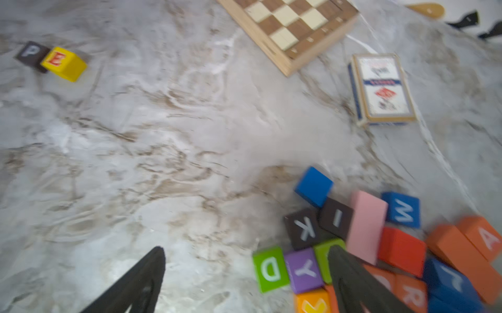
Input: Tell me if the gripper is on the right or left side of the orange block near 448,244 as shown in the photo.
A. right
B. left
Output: B
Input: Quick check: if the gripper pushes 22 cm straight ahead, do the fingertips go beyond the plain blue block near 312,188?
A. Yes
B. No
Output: A
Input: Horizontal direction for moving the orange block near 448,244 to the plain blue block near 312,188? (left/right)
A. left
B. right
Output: A
